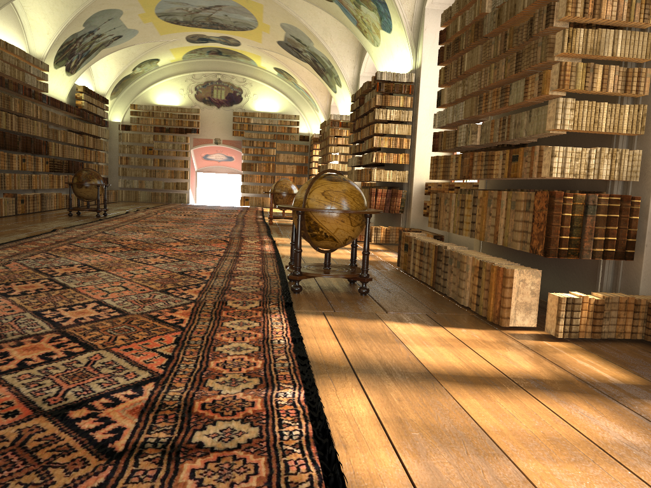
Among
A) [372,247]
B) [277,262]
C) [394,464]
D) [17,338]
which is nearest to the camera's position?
[394,464]

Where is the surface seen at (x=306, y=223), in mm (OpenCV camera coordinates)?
(-222, -366, 6466)

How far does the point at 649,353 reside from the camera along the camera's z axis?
463cm

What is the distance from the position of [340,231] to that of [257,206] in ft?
74.9

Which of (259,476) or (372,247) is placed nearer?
(259,476)

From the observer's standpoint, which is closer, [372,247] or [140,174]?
[372,247]

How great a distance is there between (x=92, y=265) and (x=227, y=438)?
18.3 feet

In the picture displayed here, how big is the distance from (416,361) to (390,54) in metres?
11.9

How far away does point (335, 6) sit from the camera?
15.6 meters

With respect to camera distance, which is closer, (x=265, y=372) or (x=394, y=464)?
(x=394, y=464)

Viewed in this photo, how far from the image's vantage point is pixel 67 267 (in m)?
7.27

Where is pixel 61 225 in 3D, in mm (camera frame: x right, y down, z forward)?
(-6325, -721, 13530)

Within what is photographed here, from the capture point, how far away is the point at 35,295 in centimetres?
555

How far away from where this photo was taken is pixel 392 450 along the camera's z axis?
2.68 metres

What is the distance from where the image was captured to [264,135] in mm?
28919

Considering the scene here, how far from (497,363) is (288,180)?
14084 millimetres

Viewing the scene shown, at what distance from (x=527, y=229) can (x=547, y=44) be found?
1.71 m

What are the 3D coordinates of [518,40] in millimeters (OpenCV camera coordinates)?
(1999, -2228, 5840)

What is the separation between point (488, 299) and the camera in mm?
5474

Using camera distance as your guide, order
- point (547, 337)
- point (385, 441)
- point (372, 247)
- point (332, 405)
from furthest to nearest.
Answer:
point (372, 247)
point (547, 337)
point (332, 405)
point (385, 441)

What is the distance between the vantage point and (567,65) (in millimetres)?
4876

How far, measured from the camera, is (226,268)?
7.89 m

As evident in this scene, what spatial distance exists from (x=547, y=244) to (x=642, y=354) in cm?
117
